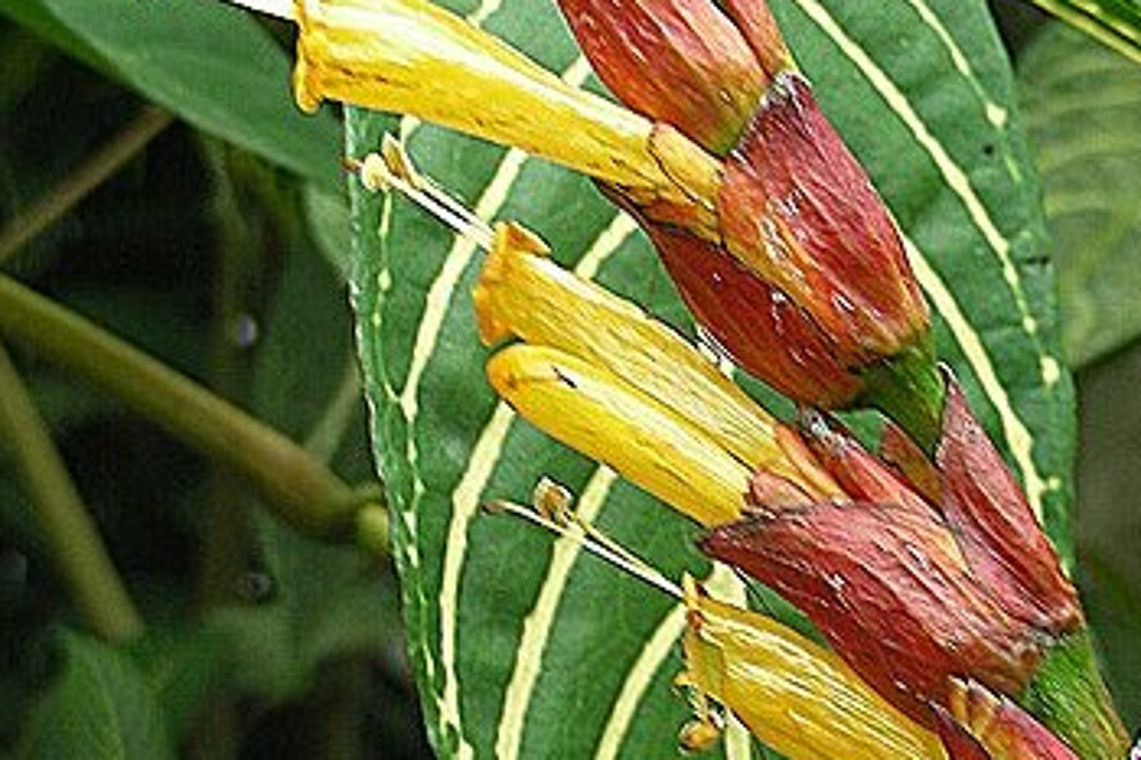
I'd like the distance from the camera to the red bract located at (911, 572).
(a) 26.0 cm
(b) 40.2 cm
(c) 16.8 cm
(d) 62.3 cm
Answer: (a) 26.0 cm
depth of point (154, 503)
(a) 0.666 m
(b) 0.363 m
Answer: (a) 0.666 m
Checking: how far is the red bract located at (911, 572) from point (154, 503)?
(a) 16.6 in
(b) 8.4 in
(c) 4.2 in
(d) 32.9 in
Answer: (a) 16.6 in
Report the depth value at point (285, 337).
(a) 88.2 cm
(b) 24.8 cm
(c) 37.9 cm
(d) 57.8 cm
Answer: (d) 57.8 cm
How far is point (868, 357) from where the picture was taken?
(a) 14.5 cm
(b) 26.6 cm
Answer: (b) 26.6 cm
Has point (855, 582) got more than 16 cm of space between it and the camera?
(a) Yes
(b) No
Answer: (a) Yes
